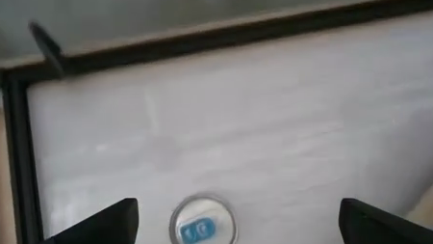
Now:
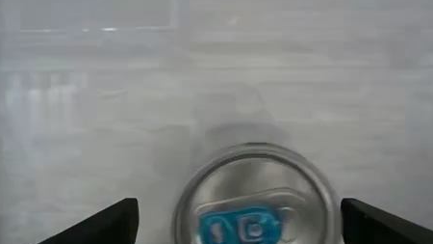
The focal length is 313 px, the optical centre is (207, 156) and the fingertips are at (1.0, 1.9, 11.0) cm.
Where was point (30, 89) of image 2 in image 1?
[67, 204]
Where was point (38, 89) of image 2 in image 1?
[72, 202]
